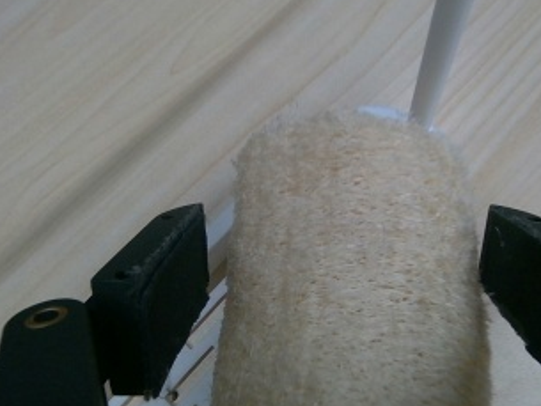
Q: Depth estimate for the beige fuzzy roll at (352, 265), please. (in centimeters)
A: 8.5 centimeters
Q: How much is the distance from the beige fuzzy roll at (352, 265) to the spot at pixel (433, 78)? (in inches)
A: 2.1 inches
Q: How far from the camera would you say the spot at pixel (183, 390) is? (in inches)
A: 5.1 inches
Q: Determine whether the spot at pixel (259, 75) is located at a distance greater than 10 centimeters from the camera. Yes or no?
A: yes
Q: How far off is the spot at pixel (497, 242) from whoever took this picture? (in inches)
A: 3.3 inches
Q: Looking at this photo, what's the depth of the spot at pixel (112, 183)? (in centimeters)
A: 16.6 centimeters
